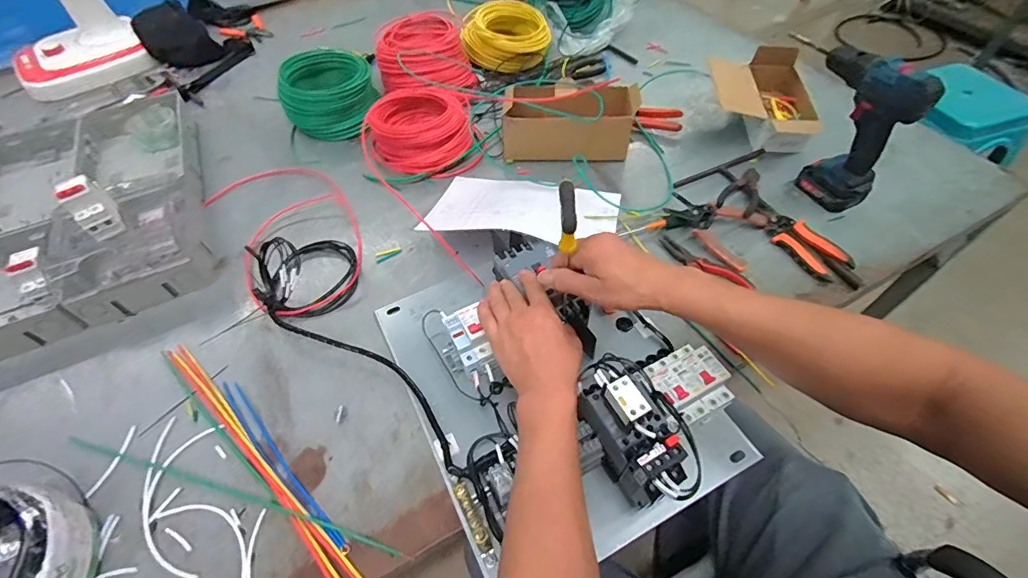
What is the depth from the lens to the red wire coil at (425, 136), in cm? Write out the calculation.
Edges: (363, 125), (469, 125)
True size across the view ≈ 19.7 cm
Apparent size = 469 - 363 = 106 px
Focal length ≈ 470 px
Depth = focal length * true size / apparent size = 470 * 19.7 / 106 = 87.3 cm
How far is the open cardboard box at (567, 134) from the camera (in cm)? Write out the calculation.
Edges: (502, 121), (634, 121)
True size across the view ≈ 23.9 cm
Apparent size = 634 - 502 = 132 px
Depth = focal length * true size / apparent size = 470 * 23.9 / 132 = 85.1 cm
